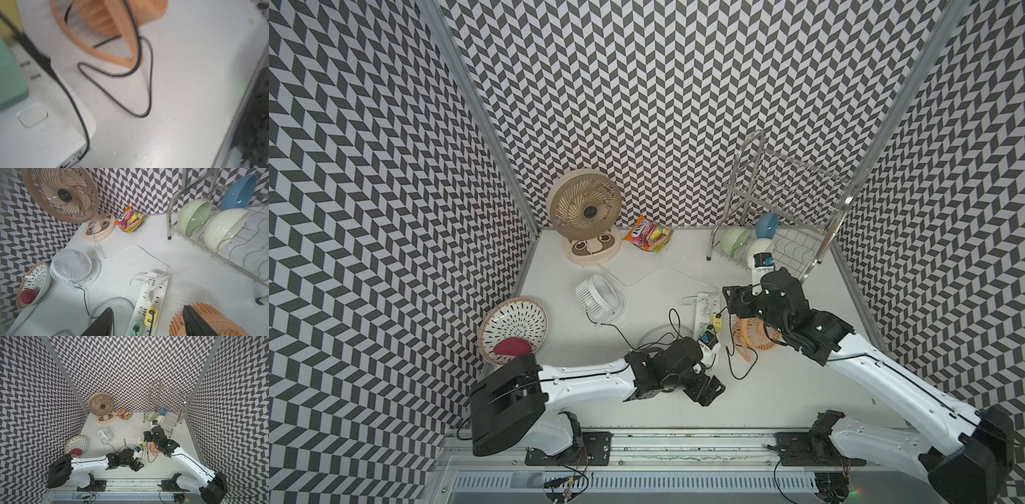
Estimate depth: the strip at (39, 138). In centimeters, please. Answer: 10.6 centimeters
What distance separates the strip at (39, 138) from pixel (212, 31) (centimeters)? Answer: 34.6 centimeters
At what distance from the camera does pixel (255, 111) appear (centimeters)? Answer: 25.0 centimeters
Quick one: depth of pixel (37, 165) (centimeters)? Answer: 9.9 centimeters
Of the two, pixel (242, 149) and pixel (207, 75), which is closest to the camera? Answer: pixel (242, 149)
